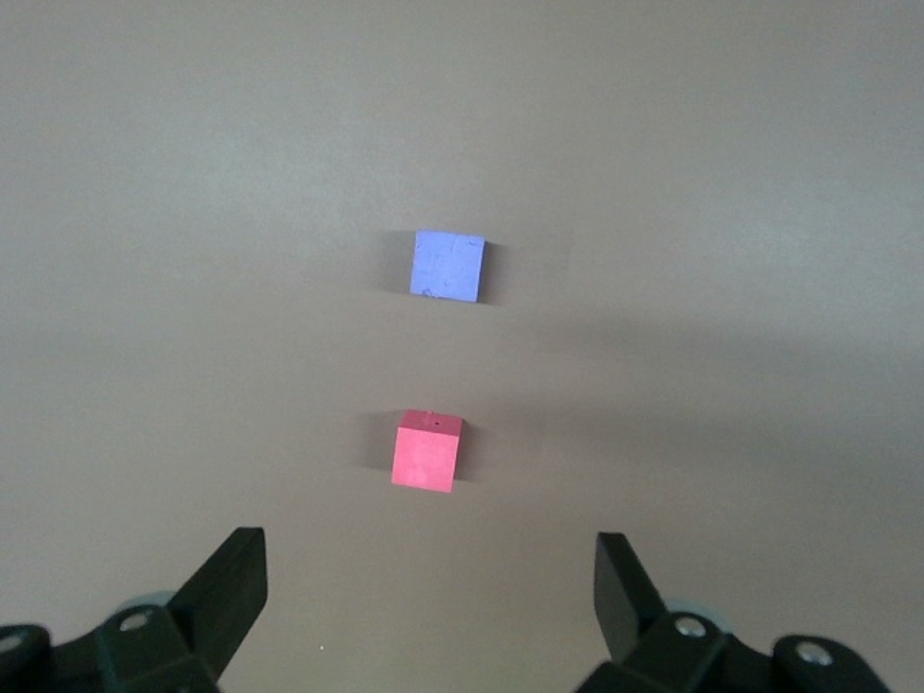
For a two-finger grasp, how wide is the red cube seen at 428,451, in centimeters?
roughly 6.3 cm
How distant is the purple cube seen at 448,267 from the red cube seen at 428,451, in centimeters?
roughly 17.6 cm
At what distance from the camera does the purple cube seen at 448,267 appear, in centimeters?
roughly 50.7 cm
